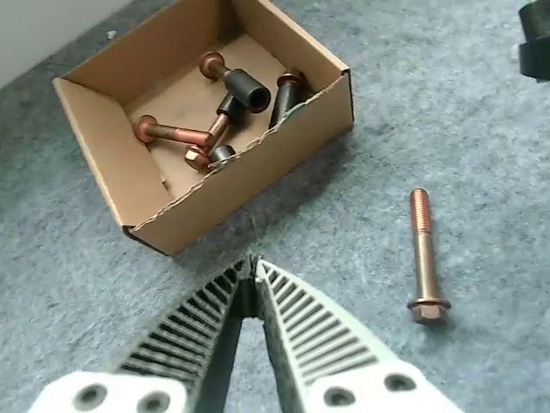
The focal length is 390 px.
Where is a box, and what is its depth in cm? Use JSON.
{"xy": [94, 146], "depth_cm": 24.3}
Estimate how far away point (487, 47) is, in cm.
25.9
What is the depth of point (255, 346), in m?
0.21
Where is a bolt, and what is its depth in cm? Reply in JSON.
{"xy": [420, 255], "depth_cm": 20.4}
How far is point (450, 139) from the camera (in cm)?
23.7
